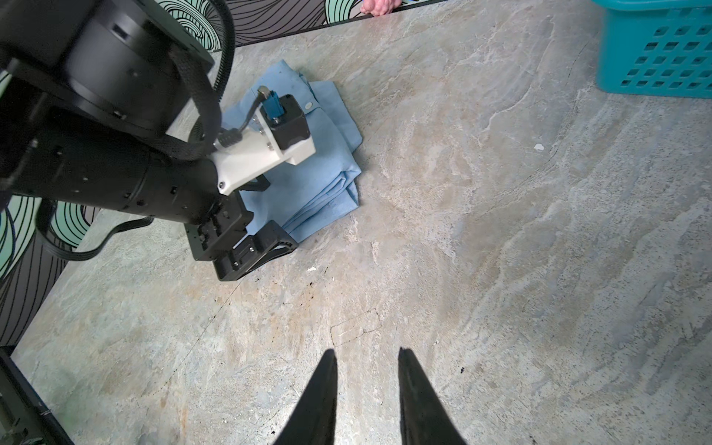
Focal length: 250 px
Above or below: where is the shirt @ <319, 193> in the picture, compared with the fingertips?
above
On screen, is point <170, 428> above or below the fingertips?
below
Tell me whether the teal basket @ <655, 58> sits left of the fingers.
nope
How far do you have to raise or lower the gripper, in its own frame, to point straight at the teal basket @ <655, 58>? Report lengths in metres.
0.106 m up
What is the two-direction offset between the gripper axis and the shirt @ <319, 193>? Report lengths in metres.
0.051 m to the left; 0.021 m down
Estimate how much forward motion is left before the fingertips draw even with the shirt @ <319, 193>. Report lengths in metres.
about 0.219 m
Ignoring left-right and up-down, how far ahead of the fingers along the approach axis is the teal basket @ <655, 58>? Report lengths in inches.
about 6.5 in
